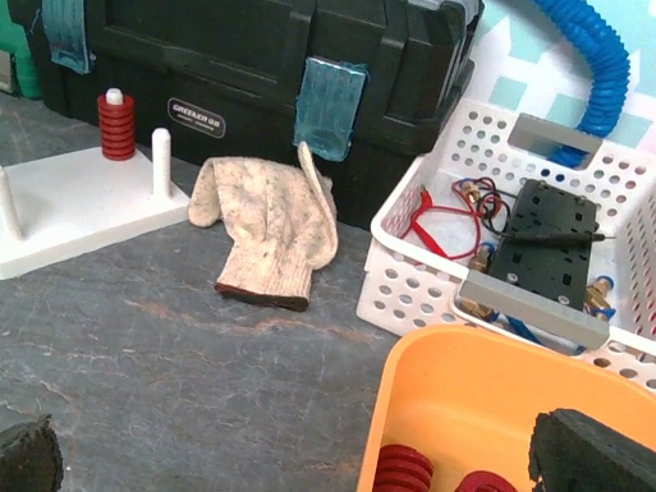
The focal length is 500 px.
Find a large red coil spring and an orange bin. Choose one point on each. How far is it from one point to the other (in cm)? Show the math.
Large red coil spring: at (117, 116), depth ≈ 41.6 cm
Orange bin: at (463, 395), depth ≈ 29.5 cm
Offset in the image plane ≈ 31.9 cm
Depth offset = 41.6 - 29.5 = 12.1 cm
Straight-line distance = sqrt(offset in the image plane^2 + depth offset^2) = sqrt(31.9^2 + 12.1^2) = 34.1 cm
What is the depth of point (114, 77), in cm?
44.8
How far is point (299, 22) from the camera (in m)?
0.346
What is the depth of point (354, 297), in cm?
37.1
